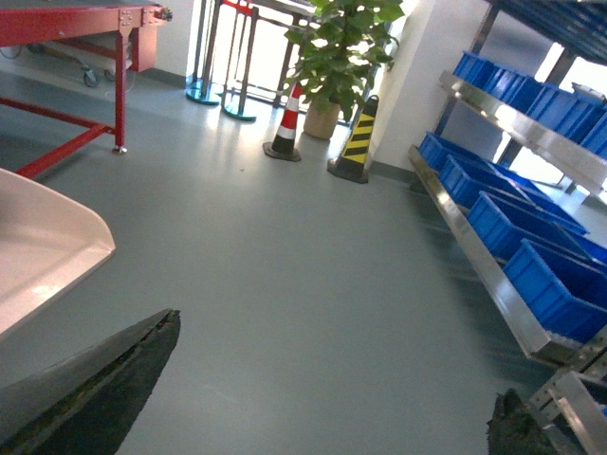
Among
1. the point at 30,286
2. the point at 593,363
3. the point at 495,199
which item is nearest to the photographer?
the point at 30,286

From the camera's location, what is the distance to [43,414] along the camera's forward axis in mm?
63

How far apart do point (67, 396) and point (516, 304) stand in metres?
1.637

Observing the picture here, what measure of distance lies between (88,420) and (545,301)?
1589 millimetres

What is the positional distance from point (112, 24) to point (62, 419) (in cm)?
224.2

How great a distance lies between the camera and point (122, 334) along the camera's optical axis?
9.0 cm

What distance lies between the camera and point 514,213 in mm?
1949

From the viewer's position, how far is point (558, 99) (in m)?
1.554

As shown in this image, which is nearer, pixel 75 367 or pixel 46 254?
pixel 75 367

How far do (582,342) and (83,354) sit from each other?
1.694m

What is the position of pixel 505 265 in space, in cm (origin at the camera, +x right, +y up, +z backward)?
(82.9, -13.5, -160.9)

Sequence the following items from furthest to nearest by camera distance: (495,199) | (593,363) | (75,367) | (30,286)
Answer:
1. (495,199)
2. (593,363)
3. (30,286)
4. (75,367)

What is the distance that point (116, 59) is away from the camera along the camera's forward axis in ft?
6.579

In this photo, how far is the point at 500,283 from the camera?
1.570 m

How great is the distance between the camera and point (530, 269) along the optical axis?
1.480 metres

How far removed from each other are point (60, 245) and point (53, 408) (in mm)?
297

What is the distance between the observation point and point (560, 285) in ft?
4.373

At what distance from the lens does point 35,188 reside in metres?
0.310

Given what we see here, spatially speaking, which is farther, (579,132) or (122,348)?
(579,132)

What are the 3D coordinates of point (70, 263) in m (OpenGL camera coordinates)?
(-0.186, -0.023, -0.292)

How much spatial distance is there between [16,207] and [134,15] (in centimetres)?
216.7

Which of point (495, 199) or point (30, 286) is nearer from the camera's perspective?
point (30, 286)

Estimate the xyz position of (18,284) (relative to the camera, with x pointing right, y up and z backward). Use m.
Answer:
(-0.209, -0.036, -0.269)
